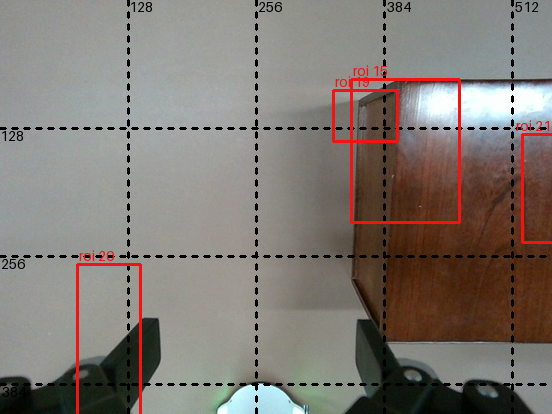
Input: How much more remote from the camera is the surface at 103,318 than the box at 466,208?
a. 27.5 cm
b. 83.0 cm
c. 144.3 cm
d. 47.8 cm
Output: a
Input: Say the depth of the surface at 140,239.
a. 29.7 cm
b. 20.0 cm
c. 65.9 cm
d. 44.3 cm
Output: c
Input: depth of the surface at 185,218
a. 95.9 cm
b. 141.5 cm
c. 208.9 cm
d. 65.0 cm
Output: d
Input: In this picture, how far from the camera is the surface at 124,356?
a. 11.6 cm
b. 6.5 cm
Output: a
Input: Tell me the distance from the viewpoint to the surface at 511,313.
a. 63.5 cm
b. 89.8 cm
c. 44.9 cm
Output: c
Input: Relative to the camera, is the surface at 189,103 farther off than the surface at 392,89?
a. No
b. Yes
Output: b
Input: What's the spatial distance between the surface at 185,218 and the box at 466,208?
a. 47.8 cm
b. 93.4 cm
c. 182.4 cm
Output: a
